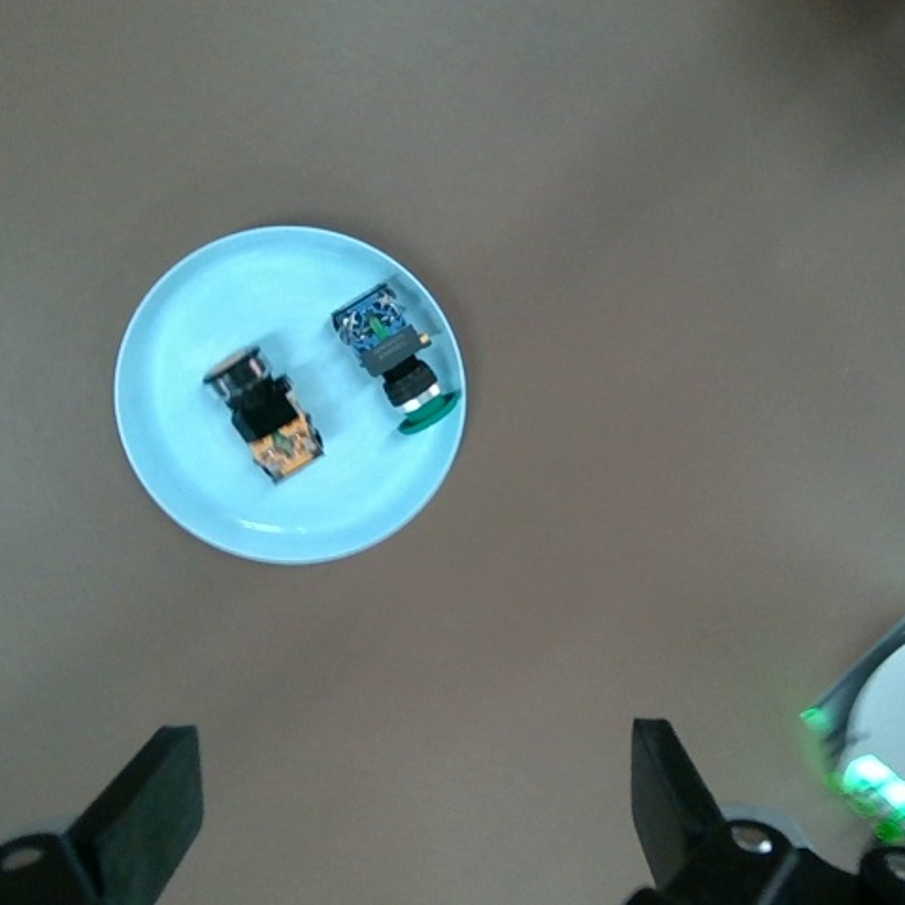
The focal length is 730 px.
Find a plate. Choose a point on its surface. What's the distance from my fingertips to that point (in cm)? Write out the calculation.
Where the fingertips would meet: at (420, 736), depth ≈ 16.4 cm
Plate: at (264, 287), depth ≈ 38.8 cm
Ahead = object depth − fingertip depth = 38.8 − 16.4 = 22.4 cm
Right of the fingertips ≈ -9.7 cm
Down from the fingertips ≈ -15.4 cm
Straight-line distance = √(ahead² + right² + down²) = √(22.4² + (-9.7)² + (-15.4)²) = 28.9 cm
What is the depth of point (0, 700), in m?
0.42
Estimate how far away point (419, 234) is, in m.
0.40
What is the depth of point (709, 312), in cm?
45.8
